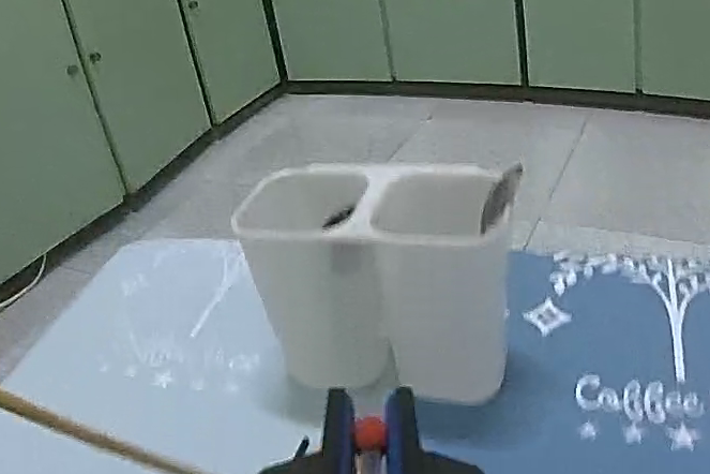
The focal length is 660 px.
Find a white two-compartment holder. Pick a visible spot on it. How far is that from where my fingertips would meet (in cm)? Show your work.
Where the fingertips would meet: pixel (373, 431), depth ≈ 12.9 cm
White two-compartment holder: pixel (367, 266), depth ≈ 34.8 cm
Forward = object depth − fingertip depth = 34.8 − 12.9 = 21.9 cm
Right of the fingertips ≈ -0.1 cm
Down from the fingertips ≈ -2.8 cm
Total distance = √(forward² + right² + down²) = √(21.9² + (-0.1)² + (-2.8)²) = 22.1 cm
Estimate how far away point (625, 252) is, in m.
1.316
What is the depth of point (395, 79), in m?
2.223
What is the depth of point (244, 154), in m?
2.038
